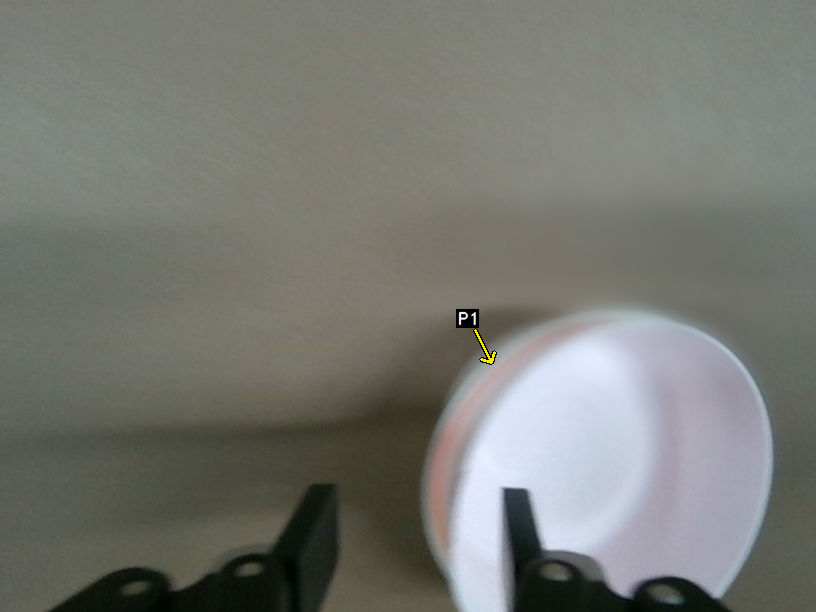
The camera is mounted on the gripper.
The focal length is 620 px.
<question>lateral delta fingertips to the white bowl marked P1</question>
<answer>2 centimeters right</answer>
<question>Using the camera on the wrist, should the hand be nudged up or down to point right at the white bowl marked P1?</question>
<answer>up</answer>
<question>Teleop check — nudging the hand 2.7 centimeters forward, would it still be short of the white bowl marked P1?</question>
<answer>yep</answer>
